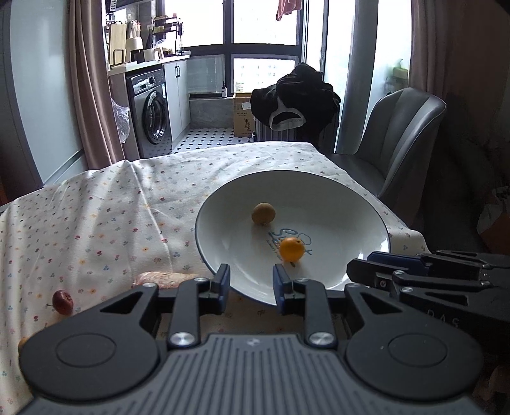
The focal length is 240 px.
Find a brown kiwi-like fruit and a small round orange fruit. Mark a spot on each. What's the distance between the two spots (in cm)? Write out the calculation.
Brown kiwi-like fruit: pixel (263, 213), depth ≈ 27.5 cm
Small round orange fruit: pixel (292, 249), depth ≈ 23.1 cm
Offset across the image ≈ 4.4 cm
Depth offset = 27.5 - 23.1 = 4.4 cm
Distance = √(offset across the image² + depth offset²) = √(4.4² + 4.4²) = 6.2 cm
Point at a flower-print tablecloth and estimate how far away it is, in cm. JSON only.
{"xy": [95, 217], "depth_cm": 29.0}
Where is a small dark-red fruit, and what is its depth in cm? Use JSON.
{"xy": [63, 302], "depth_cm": 16.7}
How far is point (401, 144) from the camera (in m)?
0.803
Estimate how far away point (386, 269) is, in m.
0.141
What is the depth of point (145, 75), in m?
1.362
